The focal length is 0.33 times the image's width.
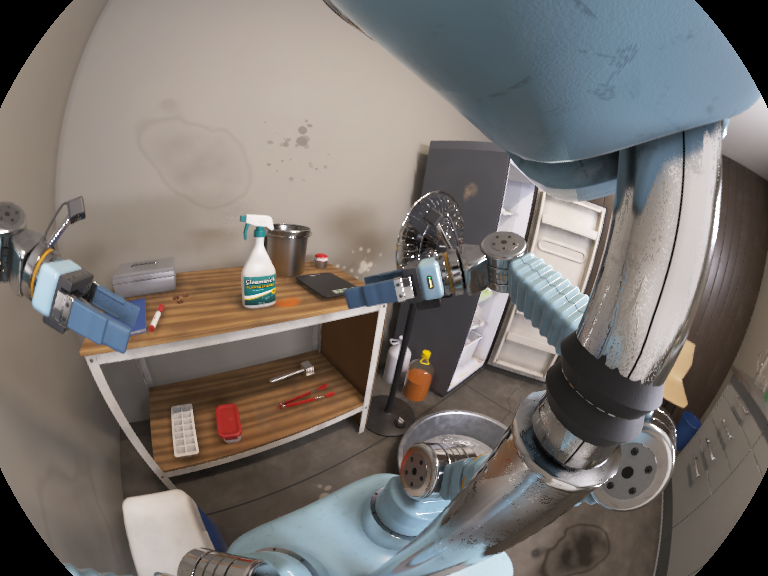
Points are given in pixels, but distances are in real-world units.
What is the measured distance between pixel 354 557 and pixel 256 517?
0.665m

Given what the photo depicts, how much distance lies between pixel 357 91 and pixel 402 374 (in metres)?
1.681

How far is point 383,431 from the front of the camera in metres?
1.205

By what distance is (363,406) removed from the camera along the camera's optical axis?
1109 mm

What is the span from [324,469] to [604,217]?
2.225 m

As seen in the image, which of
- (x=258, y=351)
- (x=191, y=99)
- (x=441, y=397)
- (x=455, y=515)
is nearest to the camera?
(x=455, y=515)

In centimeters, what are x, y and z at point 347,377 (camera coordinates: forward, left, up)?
(124.5, 18.7, -45.8)

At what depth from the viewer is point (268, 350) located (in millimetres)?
1254

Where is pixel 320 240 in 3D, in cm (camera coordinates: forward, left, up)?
(125.0, 32.1, 24.0)

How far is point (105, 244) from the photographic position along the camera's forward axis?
54.8 centimetres

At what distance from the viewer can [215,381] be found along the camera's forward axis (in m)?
0.998

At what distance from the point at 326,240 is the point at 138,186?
94.0 cm

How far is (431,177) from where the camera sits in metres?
1.394

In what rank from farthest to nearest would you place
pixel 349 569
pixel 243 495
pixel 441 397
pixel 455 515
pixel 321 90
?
pixel 441 397 > pixel 321 90 > pixel 243 495 > pixel 349 569 > pixel 455 515

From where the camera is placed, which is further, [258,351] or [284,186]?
[258,351]

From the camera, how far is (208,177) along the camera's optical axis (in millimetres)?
779

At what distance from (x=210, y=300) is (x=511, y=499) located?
2.770ft

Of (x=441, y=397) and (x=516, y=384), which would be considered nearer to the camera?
(x=441, y=397)

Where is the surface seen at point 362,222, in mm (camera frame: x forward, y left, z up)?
(1385, 119, 364)

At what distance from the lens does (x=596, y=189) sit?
7.2 cm

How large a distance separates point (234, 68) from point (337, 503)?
1.470 meters

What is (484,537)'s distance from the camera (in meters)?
0.069
